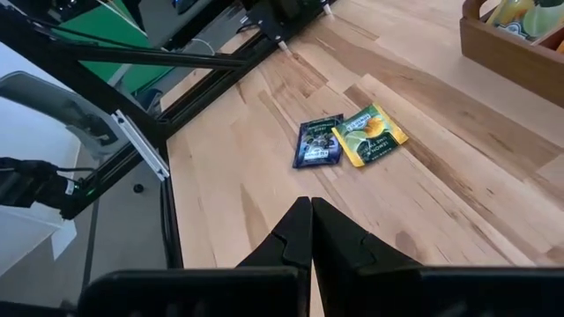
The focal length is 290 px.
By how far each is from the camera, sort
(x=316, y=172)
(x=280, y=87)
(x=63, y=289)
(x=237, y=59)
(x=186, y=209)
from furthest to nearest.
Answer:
(x=63, y=289)
(x=237, y=59)
(x=280, y=87)
(x=186, y=209)
(x=316, y=172)

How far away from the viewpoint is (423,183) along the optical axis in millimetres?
282

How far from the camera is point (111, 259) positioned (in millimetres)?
1838

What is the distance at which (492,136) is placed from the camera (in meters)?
0.272

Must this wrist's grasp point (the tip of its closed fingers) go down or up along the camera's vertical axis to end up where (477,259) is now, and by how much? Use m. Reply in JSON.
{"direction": "down", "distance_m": 0.063}

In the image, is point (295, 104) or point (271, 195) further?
point (295, 104)

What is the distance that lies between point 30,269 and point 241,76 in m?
2.889

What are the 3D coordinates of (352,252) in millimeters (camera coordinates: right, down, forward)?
(15, 21, 64)

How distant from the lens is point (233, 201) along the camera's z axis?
1.321ft

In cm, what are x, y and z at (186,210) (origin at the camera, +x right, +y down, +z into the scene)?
(-15.5, 8.1, 44.2)

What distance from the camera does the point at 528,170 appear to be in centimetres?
24.3

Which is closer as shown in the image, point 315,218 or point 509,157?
point 315,218

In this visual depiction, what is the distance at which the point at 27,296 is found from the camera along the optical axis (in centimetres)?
212.1

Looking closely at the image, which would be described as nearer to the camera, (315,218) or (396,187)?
(315,218)

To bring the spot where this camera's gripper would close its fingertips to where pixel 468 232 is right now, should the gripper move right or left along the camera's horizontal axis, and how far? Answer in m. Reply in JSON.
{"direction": "right", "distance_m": 0.144}

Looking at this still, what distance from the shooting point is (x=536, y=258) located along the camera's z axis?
0.691 feet

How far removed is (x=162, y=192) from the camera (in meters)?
0.503

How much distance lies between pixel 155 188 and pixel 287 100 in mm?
292

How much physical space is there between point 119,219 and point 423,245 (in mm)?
2240

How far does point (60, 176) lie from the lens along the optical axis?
1.927ft

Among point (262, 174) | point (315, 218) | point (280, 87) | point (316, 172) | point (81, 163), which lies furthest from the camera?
point (81, 163)

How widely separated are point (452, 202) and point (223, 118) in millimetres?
395

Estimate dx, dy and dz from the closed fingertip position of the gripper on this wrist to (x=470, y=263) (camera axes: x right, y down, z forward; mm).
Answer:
(138, 66, 120)

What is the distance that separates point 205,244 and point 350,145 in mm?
231

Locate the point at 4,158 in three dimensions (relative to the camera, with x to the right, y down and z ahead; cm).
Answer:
(-50.4, 0.0, 50.7)

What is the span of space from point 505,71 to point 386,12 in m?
0.224

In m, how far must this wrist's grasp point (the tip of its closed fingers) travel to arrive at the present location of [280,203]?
0.252
